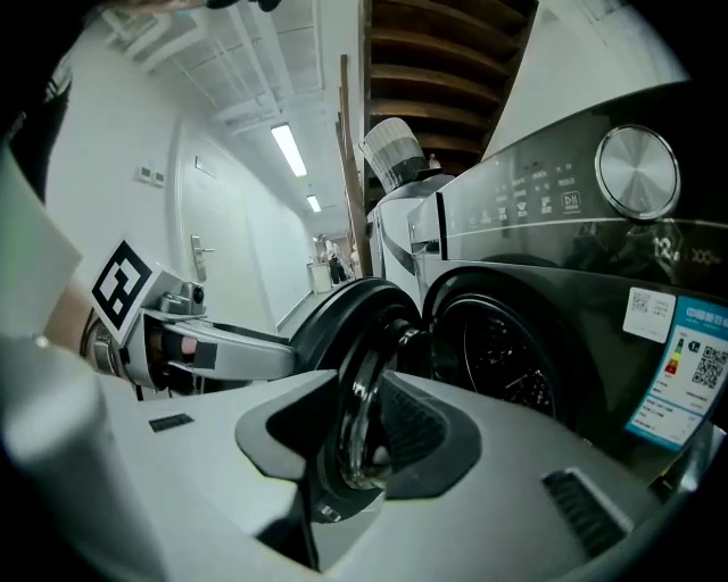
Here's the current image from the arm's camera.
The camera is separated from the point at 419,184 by 0.73 metres.
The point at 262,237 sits 2.07 metres from the camera.
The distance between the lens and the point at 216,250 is 1.16 metres.
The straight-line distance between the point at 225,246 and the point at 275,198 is 1.85 metres.
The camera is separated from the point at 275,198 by 2.65 metres.
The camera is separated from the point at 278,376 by 0.12 metres.
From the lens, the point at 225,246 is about 1.29 metres away.
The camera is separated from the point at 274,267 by 2.36 metres.
